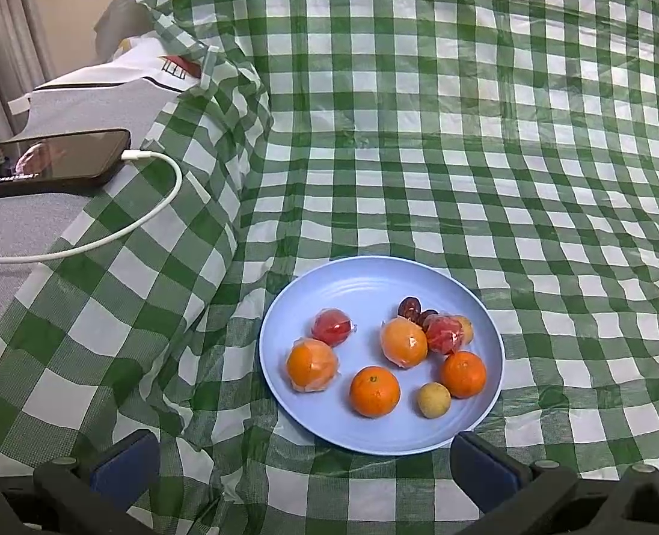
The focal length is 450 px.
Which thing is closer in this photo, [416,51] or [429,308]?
[429,308]

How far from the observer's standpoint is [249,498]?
25.3 centimetres

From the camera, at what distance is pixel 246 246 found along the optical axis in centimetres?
46.5

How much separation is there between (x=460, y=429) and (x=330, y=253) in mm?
225

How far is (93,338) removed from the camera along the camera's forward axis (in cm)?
23.4

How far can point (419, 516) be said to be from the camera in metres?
0.267

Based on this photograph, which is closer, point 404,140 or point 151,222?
point 151,222

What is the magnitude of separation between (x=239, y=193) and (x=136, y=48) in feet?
0.822

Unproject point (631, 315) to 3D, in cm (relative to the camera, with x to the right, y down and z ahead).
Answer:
(32.5, 4.0, 40.0)

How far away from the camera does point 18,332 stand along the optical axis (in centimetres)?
19.8

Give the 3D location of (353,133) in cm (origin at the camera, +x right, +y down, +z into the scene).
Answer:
(3.5, -19.2, 62.0)

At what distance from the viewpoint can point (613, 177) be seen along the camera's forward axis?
1.893 ft

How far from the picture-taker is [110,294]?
0.857 feet

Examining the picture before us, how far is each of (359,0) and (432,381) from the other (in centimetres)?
53.0

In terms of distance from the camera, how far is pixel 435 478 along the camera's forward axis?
28.7 cm

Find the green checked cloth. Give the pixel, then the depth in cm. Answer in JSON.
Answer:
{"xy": [562, 166], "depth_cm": 58.8}

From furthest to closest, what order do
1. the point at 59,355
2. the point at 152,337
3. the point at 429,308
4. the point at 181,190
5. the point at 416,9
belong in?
1. the point at 416,9
2. the point at 429,308
3. the point at 181,190
4. the point at 152,337
5. the point at 59,355

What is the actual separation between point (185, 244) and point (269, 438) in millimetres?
166
